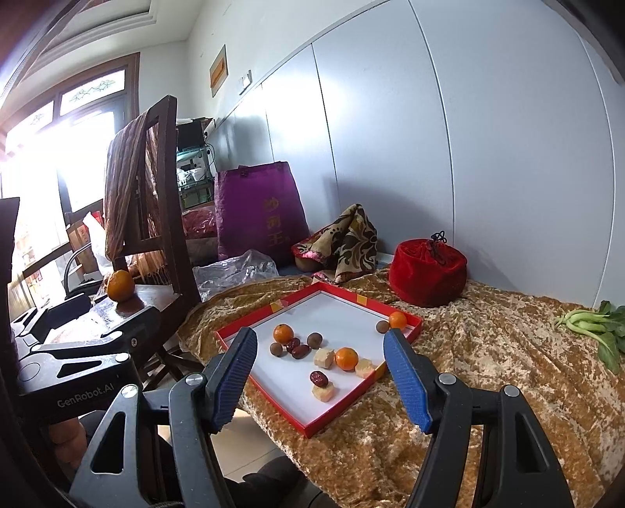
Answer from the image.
depth of the spot at pixel (259, 220)	618mm.
real distance the spot at pixel (451, 151) to the spot at pixel (259, 220)	502mm.
estimated depth of the spot at pixel (451, 151)	417mm.
